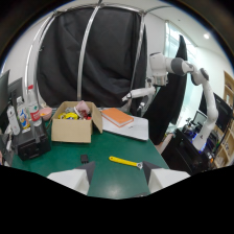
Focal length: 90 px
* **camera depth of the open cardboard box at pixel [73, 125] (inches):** 18.0
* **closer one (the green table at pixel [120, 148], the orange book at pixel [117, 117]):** green table
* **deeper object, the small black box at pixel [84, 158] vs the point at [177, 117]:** point at [177, 117]
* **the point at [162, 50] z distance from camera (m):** 1.023
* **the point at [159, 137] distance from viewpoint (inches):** 53.3
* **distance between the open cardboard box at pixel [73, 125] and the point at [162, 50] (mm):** 1594
